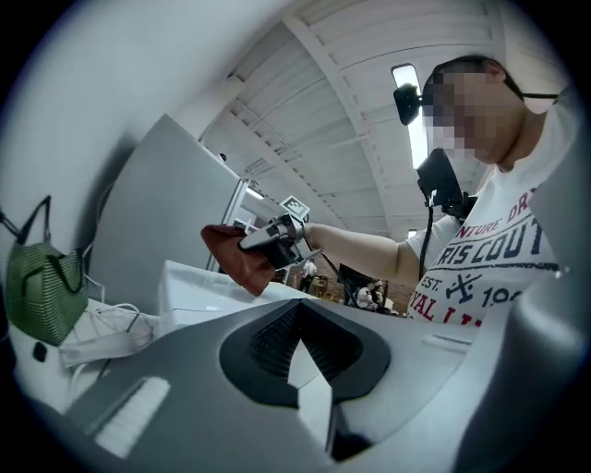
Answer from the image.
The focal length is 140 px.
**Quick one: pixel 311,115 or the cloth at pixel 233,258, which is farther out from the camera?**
pixel 311,115

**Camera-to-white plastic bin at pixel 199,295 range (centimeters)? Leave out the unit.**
19

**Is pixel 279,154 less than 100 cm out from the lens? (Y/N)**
N.

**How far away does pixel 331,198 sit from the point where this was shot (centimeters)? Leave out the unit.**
332

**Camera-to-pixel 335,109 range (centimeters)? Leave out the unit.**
134

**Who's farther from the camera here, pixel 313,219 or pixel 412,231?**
pixel 313,219

